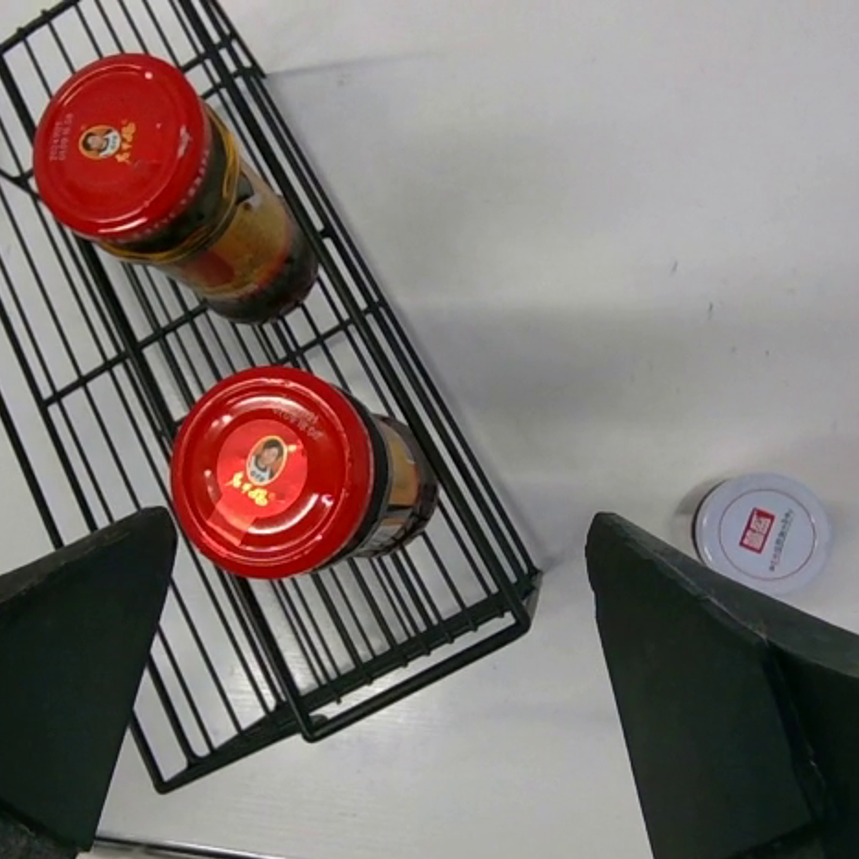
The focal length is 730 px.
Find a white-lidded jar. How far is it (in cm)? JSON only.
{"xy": [762, 532], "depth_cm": 35.7}
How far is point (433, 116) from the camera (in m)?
0.517
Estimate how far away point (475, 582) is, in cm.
47.5
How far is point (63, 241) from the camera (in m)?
0.568
